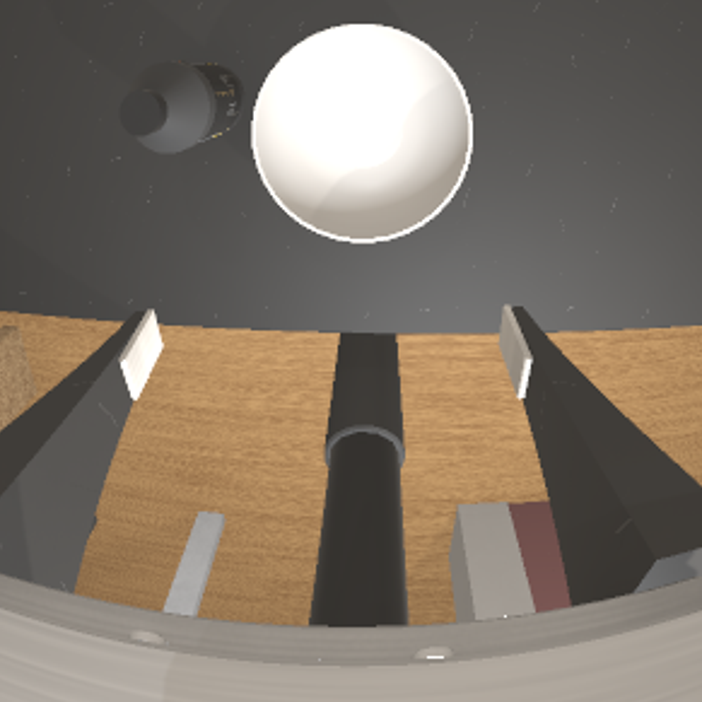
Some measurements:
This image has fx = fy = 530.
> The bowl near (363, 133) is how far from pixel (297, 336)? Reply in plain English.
40.7 inches
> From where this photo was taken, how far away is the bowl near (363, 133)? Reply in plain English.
About 17.0 inches.
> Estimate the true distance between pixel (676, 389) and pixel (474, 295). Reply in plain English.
Just about 54.2 inches.
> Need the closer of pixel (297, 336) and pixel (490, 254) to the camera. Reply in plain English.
Pixel (490, 254) is closer to the camera.
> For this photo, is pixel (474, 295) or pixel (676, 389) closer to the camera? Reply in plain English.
Pretty sure it's pixel (474, 295).
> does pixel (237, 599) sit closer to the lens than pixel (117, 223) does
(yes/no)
No.
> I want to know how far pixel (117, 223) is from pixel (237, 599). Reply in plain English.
Looks like 80.2 inches.
